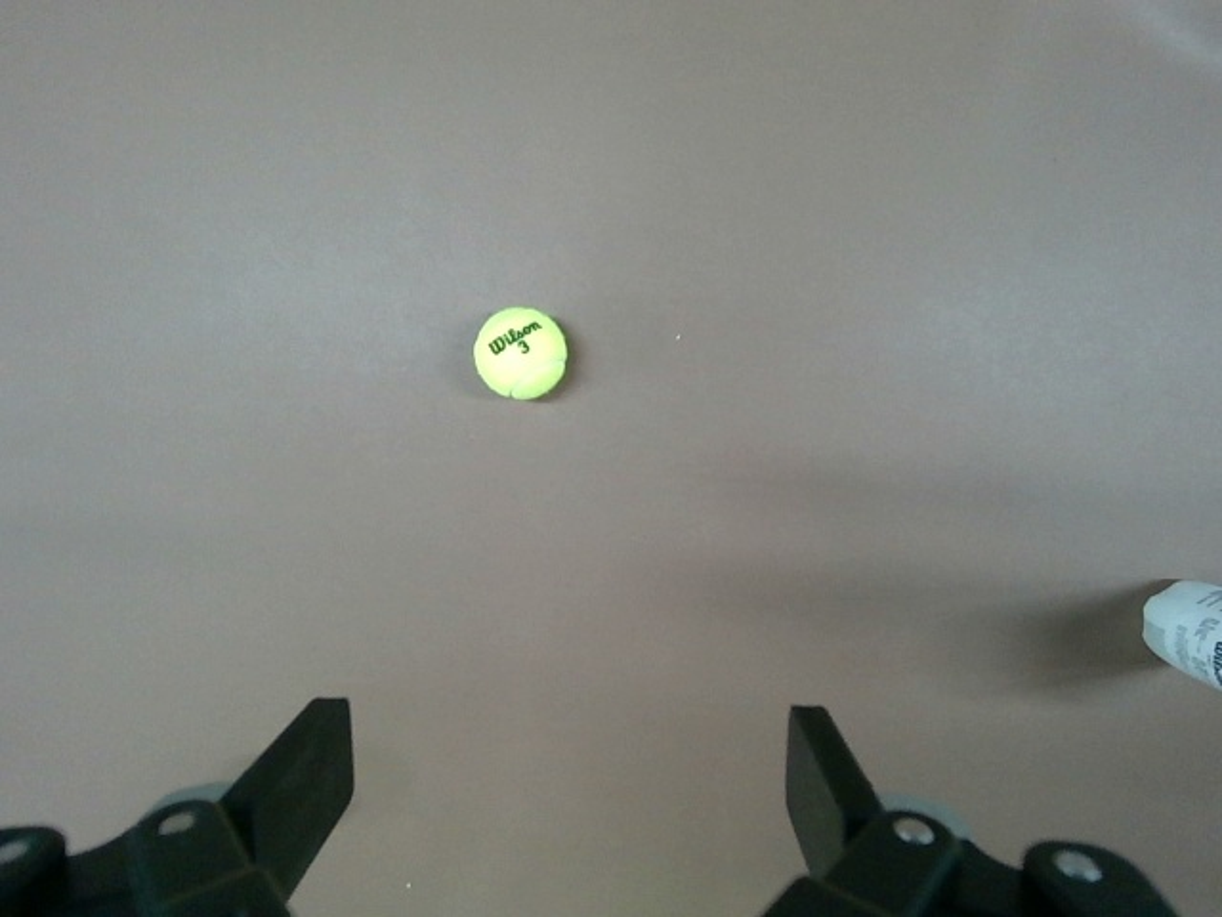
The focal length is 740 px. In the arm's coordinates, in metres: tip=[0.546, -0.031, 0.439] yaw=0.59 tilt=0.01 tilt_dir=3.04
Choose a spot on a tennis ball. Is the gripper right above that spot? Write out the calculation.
Tennis ball: pixel (520, 344)
Going straight down, the gripper lands at: (610, 499)
Offset right in the picture: about -0.062 m
Offset up in the picture: about 0.121 m
Picture right, in the arm's axes = (cos(yaw), sin(yaw)) = (cos(0.59), sin(0.59)) = (0.831, 0.556)
Picture up, in the arm's axes = (-sin(yaw), cos(yaw)) = (-0.556, 0.831)
Move = offset right * picture right + offset up * picture up = -0.062 * (0.831, 0.556) + 0.121 * (-0.556, 0.831) = (-0.119, 0.066) m
Goal = tip + move = (0.546, -0.031) + (-0.119, 0.066) = (0.427, 0.035) m
Distance to move = sqrt((-0.119)^2 + 0.066^2) = 0.136 m
Lined up (within 0.02 m)? 0.136 >= 0.02, so no
